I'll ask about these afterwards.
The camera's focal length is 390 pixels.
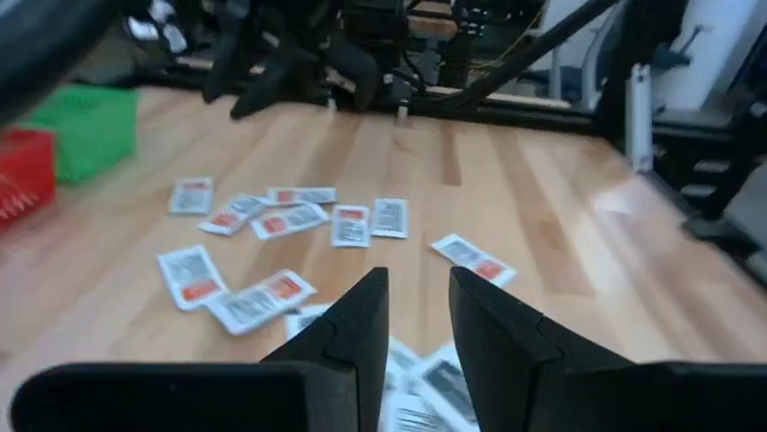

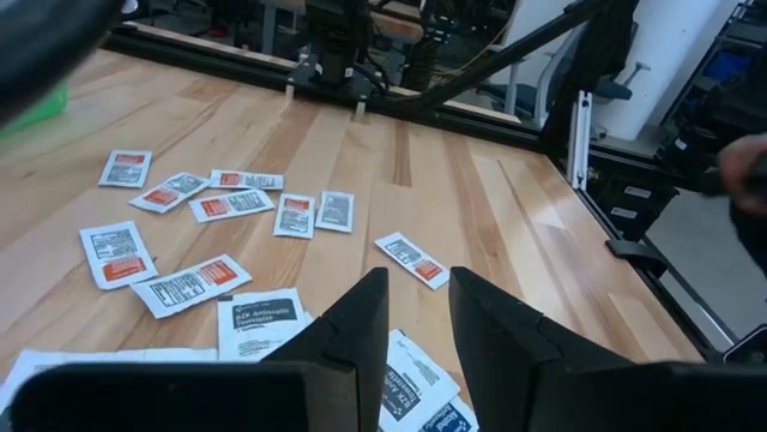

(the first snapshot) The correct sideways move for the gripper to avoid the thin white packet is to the right.
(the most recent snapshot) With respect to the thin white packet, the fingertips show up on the right side of the frame.
